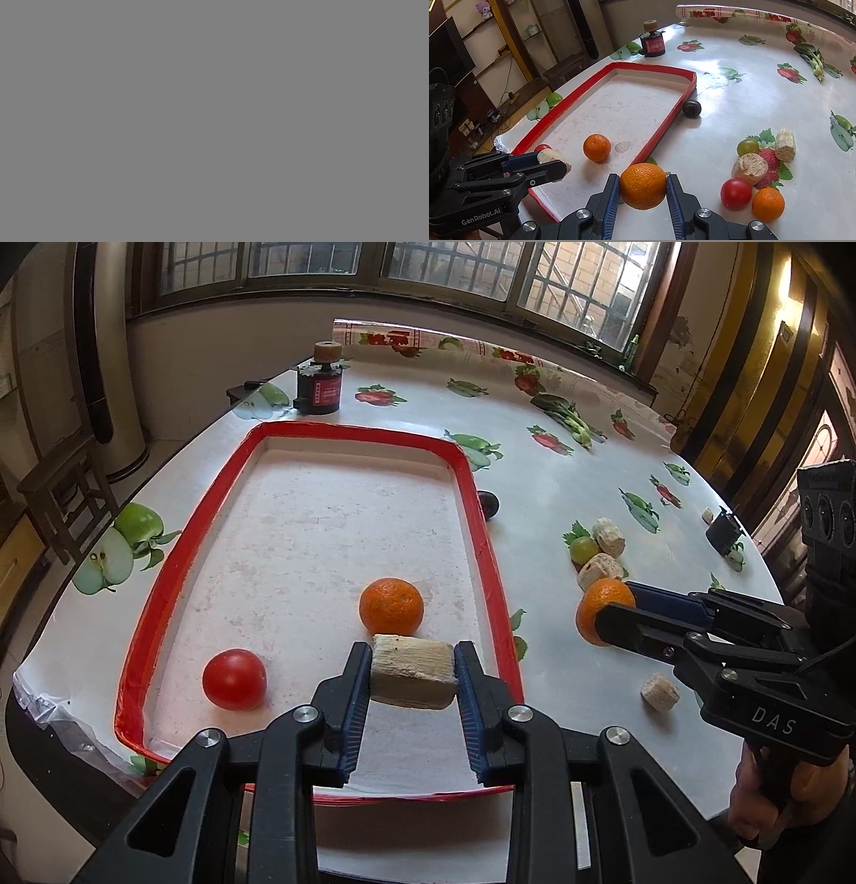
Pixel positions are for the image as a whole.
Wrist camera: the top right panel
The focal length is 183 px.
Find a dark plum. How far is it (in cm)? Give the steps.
Position in the image: (691, 108)
Endpoints: (681, 109), (701, 109)
Apparent size = 701 - 681 = 20 px
Real size ≈ 2.9 cm
Depth = focal length * real size / apparent size = 183 * 2.9 / 20 = 26.5 cm
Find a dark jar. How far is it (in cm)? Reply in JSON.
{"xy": [653, 42], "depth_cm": 40.6}
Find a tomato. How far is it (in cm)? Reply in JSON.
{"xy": [735, 193], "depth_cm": 14.9}
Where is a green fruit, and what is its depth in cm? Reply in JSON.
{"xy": [747, 147], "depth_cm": 18.3}
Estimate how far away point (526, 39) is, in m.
1.506
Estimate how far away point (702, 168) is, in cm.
20.2
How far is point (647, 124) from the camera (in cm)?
27.0
